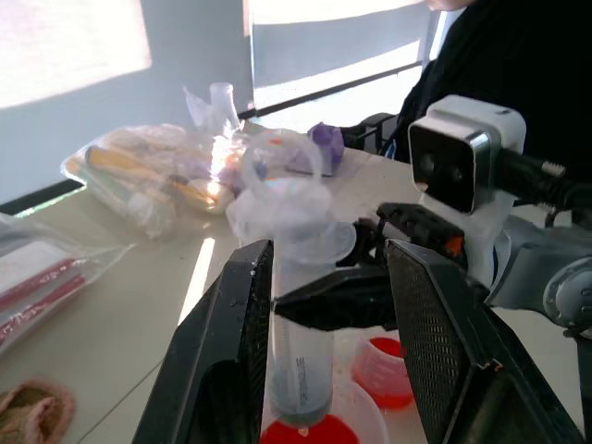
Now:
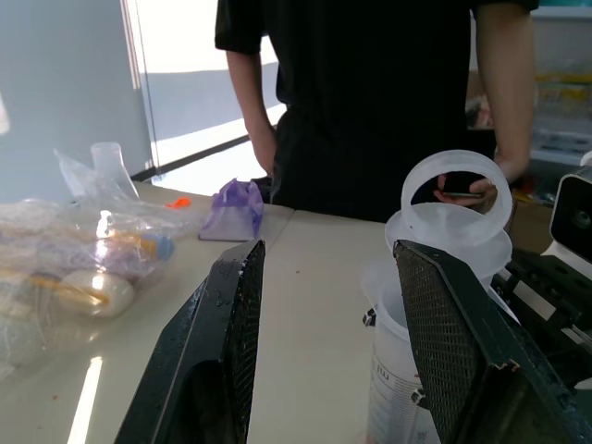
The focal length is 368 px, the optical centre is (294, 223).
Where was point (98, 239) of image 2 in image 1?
[212, 157]
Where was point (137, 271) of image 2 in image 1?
[239, 184]
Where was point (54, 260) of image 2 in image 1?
[183, 168]
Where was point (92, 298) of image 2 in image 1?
[208, 198]
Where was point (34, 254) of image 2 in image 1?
[171, 163]
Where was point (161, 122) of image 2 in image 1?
[264, 68]
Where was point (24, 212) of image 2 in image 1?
[163, 133]
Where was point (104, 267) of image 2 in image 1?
[216, 178]
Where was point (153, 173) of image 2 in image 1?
[253, 114]
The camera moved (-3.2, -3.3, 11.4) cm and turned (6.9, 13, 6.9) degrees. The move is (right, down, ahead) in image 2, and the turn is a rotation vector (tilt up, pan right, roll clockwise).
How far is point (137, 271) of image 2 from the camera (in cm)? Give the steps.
In image 1: (239, 184)
Lens distortion: small
With the camera's turn undone = (239, 184) rotated by (-6.9, -13, -6.9) degrees = (148, 240)
Parallax in y = 240 - 271 = -31 px
Pixels from centre = 240 - 223 = 17 px
Depth = (focal length · move down - pixels from centre · move ahead) / parallax = (368 · (-3.3) - 17 · 11.4) / (-31) = (-1214.4 - 193.8) / (-31) = -1408.2 / (-31) = 45.4 cm
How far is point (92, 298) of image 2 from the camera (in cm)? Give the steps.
In image 1: (208, 198)
Lens distortion: small
With the camera's turn undone = (208, 198) rotated by (-6.9, -13, -6.9) degrees = (113, 259)
Parallax in y = 259 - 298 = -39 px
Pixels from centre = 259 - 223 = 36 px
Depth = (focal length · move down - pixels from centre · move ahead) / parallax = (368 · (-3.3) - 36 · 11.4) / (-39) = (-1214.4 - 410.4) / (-39) = -1624.8 / (-39) = 41.7 cm
